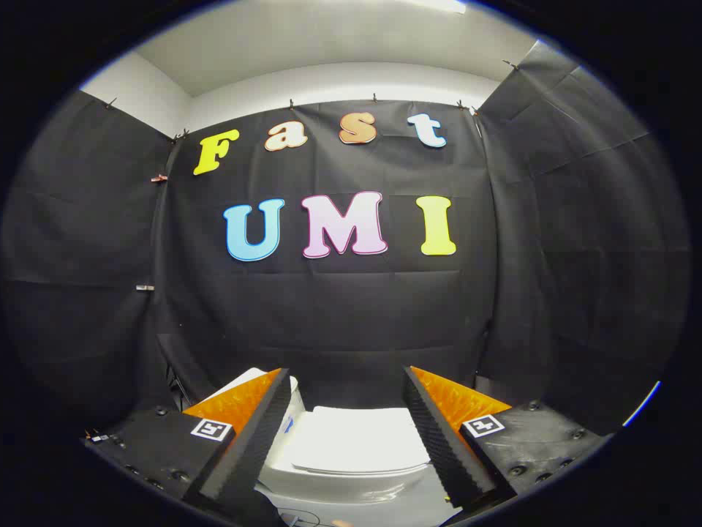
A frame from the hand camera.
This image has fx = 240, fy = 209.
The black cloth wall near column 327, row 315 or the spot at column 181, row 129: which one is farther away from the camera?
the spot at column 181, row 129
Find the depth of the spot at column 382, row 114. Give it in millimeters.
approximately 1144 mm
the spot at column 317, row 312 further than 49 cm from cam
yes
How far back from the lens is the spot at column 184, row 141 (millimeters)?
approximately 1161 mm
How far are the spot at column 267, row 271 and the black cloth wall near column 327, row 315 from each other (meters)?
approximately 0.343 m
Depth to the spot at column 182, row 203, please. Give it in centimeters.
approximately 106.6 cm
